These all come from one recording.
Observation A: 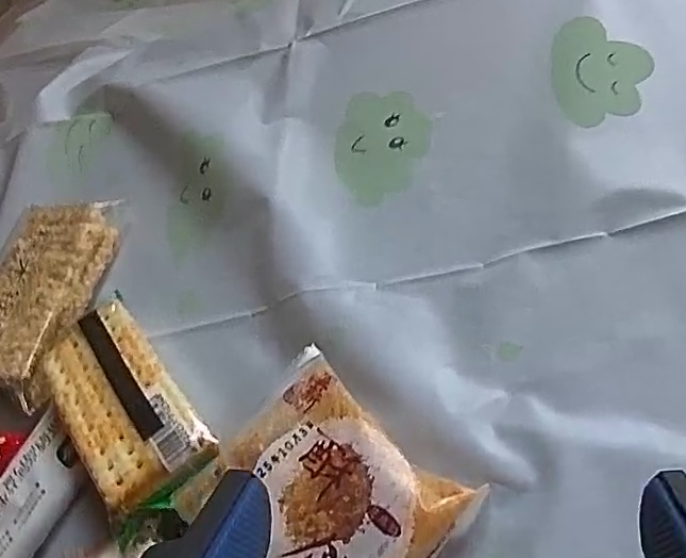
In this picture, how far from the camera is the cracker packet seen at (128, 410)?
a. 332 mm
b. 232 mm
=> b. 232 mm
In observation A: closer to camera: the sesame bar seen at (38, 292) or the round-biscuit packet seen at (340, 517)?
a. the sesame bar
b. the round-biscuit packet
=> b. the round-biscuit packet
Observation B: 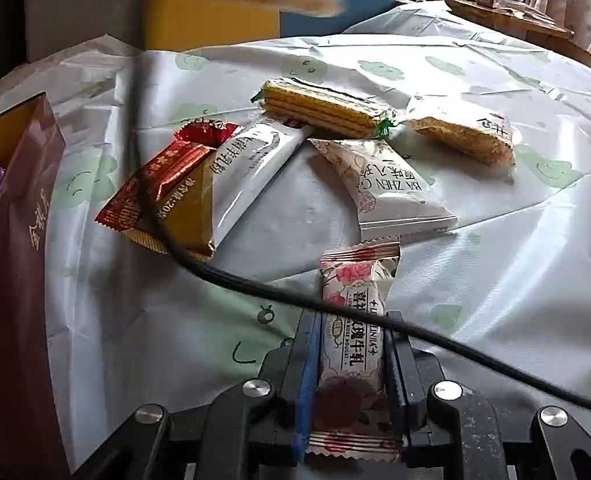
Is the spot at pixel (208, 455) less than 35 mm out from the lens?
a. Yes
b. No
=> b. No
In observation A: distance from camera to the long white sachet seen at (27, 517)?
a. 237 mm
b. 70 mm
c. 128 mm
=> a. 237 mm
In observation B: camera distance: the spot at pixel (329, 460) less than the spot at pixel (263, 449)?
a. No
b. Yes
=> a. No
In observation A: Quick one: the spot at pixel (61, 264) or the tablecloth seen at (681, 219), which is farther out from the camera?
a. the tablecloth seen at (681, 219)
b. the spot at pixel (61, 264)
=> b. the spot at pixel (61, 264)
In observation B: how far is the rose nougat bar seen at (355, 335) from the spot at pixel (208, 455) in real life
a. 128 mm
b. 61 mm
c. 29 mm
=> b. 61 mm
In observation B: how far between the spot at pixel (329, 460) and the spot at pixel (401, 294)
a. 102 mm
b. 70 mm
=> b. 70 mm
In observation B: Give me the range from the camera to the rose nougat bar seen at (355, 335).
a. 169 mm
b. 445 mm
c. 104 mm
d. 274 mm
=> c. 104 mm
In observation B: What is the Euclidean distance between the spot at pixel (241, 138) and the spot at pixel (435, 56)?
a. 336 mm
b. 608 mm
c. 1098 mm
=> a. 336 mm
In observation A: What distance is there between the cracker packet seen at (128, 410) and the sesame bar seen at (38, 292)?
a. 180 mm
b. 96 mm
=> b. 96 mm
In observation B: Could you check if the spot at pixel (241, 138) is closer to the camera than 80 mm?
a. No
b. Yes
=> a. No
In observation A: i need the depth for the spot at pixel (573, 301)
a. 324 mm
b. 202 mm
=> b. 202 mm
